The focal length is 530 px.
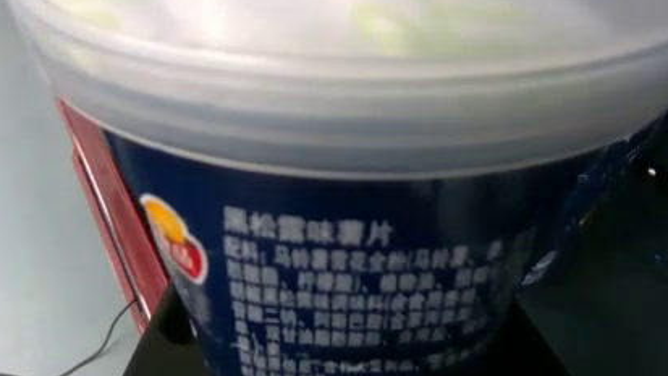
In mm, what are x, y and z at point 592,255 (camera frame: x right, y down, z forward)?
(181, 48, 394)

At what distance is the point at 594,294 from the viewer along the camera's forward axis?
37.3 centimetres

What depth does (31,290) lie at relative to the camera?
1.284 meters

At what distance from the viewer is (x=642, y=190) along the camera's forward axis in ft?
1.228

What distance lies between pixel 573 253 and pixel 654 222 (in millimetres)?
53

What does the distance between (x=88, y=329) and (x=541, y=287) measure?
115.4cm

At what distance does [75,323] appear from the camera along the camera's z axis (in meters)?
1.229

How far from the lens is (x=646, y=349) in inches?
13.74

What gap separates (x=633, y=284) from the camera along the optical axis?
38.0 centimetres

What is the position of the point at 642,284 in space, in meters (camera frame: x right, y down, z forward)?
(0.205, 0.065, 0.376)

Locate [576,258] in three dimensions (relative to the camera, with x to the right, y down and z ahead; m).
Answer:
(0.169, 0.050, 0.392)

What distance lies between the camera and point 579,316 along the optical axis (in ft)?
1.183

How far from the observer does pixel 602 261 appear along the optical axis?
0.392m

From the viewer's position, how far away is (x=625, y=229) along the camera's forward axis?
382 mm
